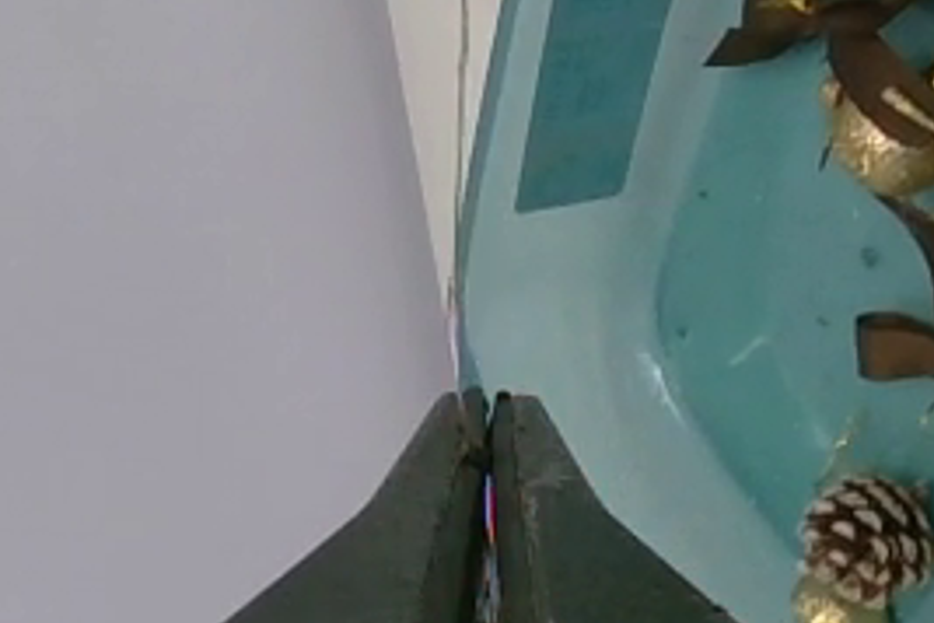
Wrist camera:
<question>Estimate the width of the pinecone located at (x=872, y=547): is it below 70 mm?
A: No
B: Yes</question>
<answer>B: Yes</answer>
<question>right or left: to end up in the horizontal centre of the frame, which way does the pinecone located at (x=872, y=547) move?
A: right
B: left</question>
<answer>B: left</answer>
